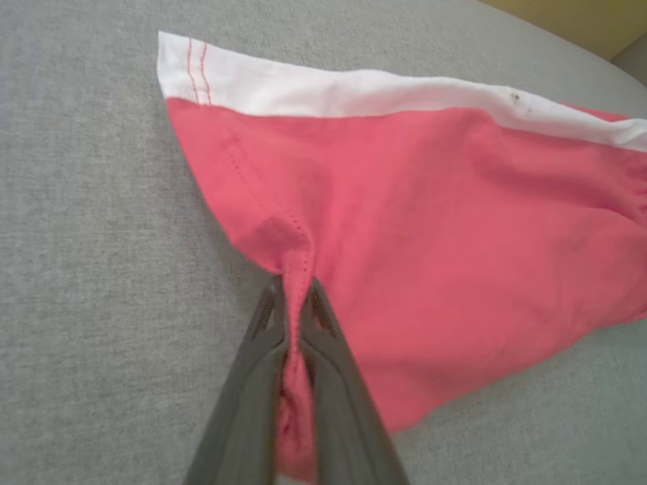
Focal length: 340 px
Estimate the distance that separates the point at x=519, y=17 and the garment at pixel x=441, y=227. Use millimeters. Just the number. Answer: 585
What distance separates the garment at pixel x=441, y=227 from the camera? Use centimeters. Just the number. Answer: 15.8
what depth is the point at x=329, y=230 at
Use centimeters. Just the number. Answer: 13.0
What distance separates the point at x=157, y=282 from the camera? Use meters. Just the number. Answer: 0.114
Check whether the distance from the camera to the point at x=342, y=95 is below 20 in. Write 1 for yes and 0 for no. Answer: 1
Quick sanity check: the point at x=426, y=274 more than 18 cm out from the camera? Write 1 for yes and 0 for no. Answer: 0
